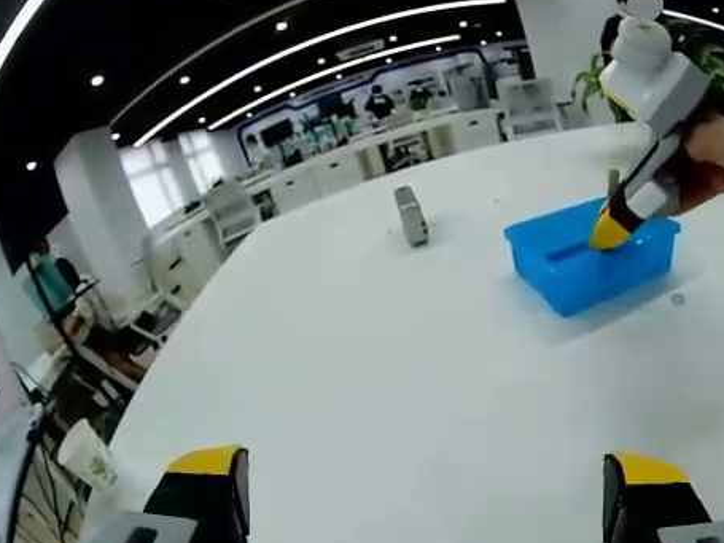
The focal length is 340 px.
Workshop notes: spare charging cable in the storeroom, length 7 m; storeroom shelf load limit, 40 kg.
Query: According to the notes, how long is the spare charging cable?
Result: The notes say the spare charging cable is 7 m long.
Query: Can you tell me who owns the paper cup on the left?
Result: The photo can't tell me who owns that cup.
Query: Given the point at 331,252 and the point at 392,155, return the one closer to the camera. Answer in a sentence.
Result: Depth-wise, of the point at 331,252 and the point at 392,155, the nearer is the point at 331,252.
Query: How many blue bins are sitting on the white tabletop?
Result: Just one
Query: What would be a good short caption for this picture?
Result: Robot grippers at a white office table
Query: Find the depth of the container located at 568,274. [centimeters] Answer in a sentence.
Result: In this image, the depth of the container located at 568,274 is roughly 23.9 centimetres.
